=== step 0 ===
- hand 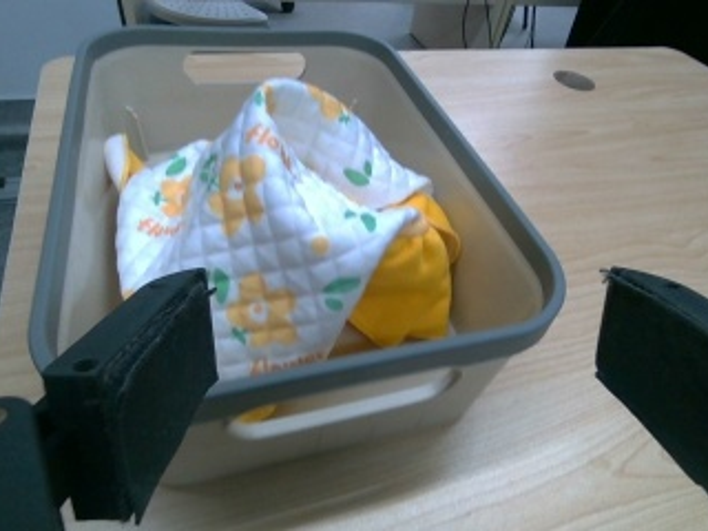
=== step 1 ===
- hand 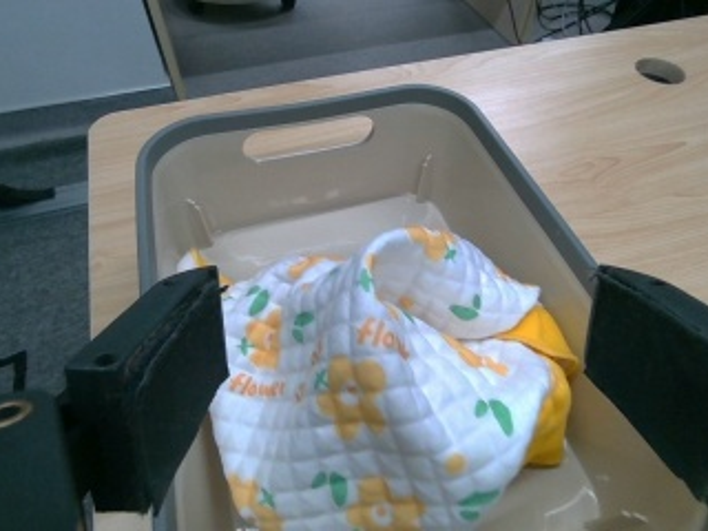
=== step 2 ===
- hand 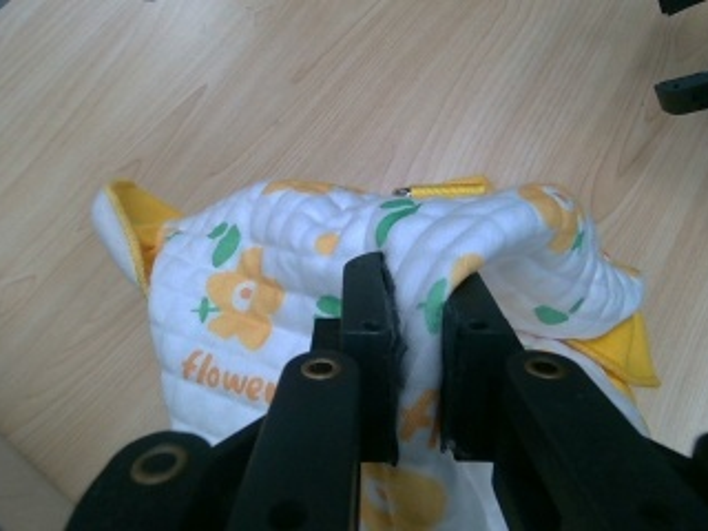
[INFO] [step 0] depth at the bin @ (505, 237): 22.5 cm.
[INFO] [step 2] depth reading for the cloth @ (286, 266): 14.8 cm.
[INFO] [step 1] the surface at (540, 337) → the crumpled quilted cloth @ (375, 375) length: 9.9 cm.
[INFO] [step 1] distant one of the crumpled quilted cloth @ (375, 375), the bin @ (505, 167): The bin.
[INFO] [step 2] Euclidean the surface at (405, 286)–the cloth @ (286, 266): 6.1 cm.
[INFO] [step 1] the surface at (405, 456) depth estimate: 15.7 cm.
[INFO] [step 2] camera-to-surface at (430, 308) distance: 9.1 cm.
